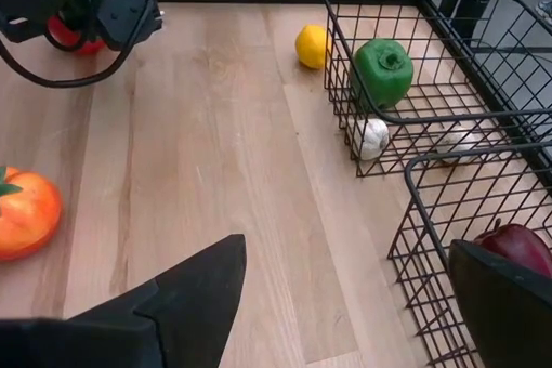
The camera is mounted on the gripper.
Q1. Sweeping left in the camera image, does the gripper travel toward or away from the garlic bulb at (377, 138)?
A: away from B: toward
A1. A

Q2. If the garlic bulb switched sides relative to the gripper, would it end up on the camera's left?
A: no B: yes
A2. B

